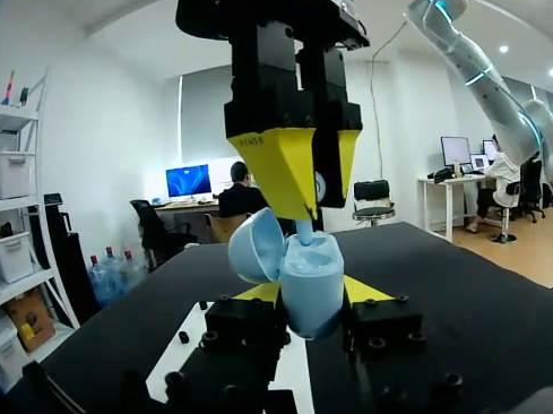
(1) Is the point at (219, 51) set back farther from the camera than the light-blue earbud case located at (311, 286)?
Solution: yes
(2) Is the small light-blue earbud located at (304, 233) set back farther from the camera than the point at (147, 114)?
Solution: no
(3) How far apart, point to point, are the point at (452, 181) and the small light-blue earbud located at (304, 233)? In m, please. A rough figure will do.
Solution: 2.41 metres
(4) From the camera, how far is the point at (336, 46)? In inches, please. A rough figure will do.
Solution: 4 inches
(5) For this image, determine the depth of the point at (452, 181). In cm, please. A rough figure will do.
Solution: 182 centimetres
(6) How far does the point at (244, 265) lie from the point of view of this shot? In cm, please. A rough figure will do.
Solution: 10 centimetres
